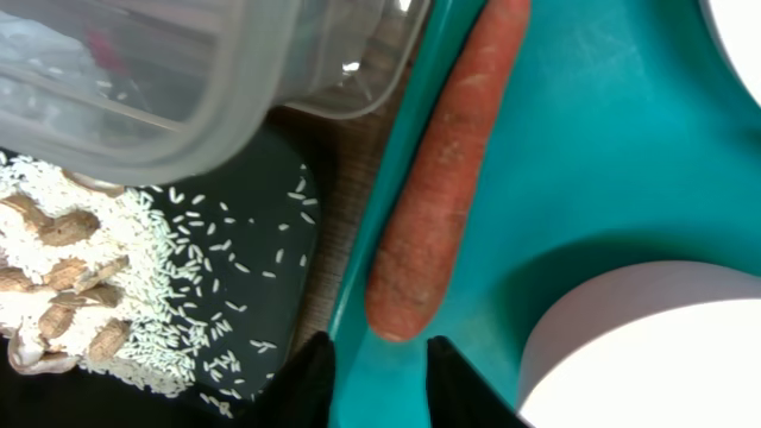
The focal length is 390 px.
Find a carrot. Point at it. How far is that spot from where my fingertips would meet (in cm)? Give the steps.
Where the fingertips would meet: at (377, 351), depth ≈ 9.5 cm
Carrot: at (416, 255), depth ≈ 12.9 cm
Ahead = object depth - fingertip depth = 12.9 - 9.5 = 3.4 cm
Right of the fingertips ≈ 1.3 cm
Down from the fingertips ≈ -2.0 cm
Total distance = √(ahead² + right² + down²) = √(3.4² + 1.3² + (-2.0)²) = 4.2 cm
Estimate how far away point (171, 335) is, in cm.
19.7
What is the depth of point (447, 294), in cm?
16.0
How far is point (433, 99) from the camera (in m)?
0.128
